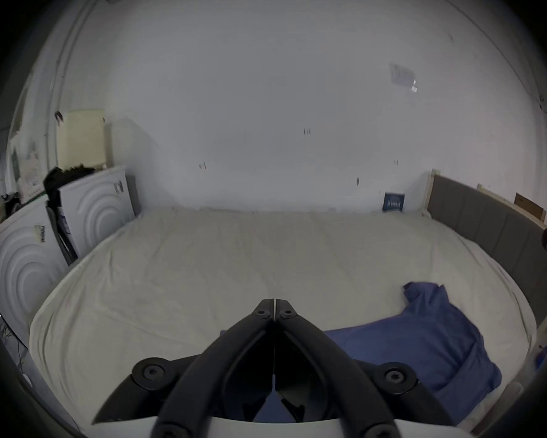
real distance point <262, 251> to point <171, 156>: 36.9in.
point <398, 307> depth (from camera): 13.8in.
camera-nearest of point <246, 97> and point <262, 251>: Point <262, 251>.
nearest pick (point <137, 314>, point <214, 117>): Point <137, 314>.
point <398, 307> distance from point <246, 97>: 46.4in.
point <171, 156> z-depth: 40.1in.
